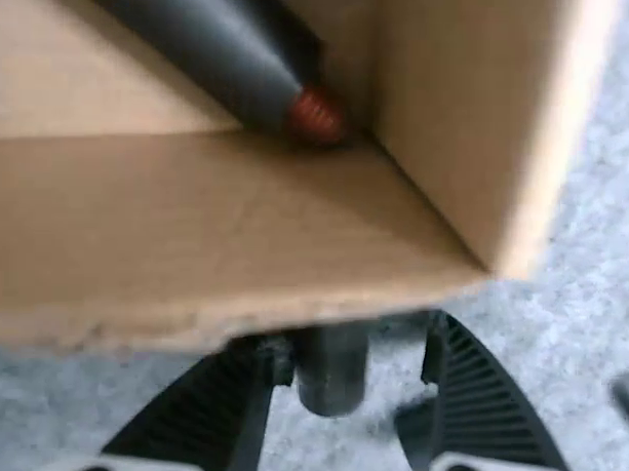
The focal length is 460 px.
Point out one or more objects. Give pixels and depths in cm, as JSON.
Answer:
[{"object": "dark sleeve", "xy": [330, 368], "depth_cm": 10.1}]

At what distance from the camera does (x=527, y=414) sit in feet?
0.28

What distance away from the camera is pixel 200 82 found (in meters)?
0.07

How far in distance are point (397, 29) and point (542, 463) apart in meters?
0.07

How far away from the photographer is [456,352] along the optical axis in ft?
0.33

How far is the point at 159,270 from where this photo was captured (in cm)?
5.2

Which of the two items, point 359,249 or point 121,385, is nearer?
point 359,249

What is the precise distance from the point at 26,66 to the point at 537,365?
0.462 feet

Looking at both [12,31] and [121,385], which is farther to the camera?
[121,385]

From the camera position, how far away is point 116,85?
0.254 feet

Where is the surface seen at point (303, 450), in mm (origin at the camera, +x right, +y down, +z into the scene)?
(-3, 64, 138)

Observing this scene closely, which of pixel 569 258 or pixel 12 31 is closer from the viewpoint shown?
pixel 12 31

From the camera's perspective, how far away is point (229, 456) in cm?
7.9

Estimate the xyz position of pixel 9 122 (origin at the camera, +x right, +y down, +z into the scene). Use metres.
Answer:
(-0.050, -0.019, 0.077)

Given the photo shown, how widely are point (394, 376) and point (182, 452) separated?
0.07 metres

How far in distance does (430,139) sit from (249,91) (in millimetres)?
28

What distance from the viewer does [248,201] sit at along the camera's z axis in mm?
65

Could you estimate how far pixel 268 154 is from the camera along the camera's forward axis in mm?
78
